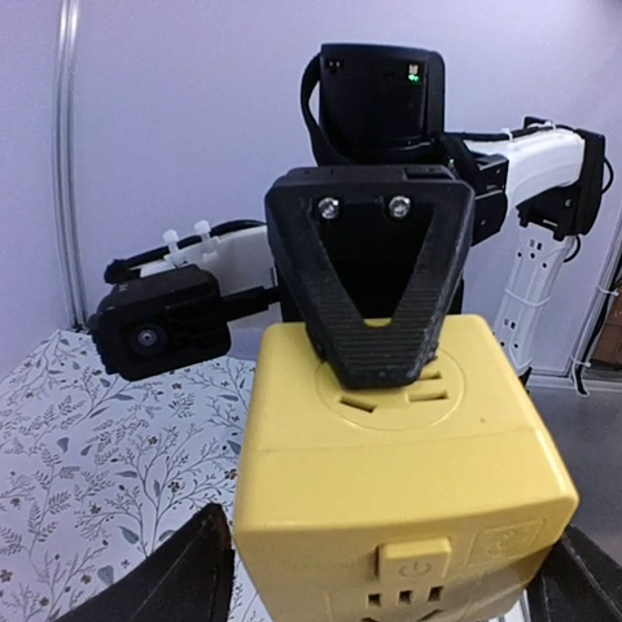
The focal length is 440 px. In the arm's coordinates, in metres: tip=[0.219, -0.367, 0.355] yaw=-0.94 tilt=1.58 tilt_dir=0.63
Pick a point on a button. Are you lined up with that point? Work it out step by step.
Button: pixel (404, 563)
Spot straight below the gripper: (378, 532)
Gap right in the image ≈ 0.001 m
Gap up in the image ≈ -0.022 m
Image right, in the arm's axes = (cos(yaw), sin(yaw)) = (cos(-0.94), sin(-0.94)) = (0.590, -0.808)
Image up, in the arm's axes = (-sin(yaw), cos(yaw)) = (0.808, 0.590)
Move = gap right × image right + gap up × image up = 0.001 × (0.590, -0.808) + (-0.022) × (0.808, 0.590) = (-0.017, -0.014) m
Goal = tip + move = (0.219, -0.367) + (-0.017, -0.014) = (0.202, -0.381) m
Distance to move = √((-0.017)² + (-0.014)²) = 0.022 m
Lined up (within 0.02 m)? 0.022 ≥ 0.02, so no
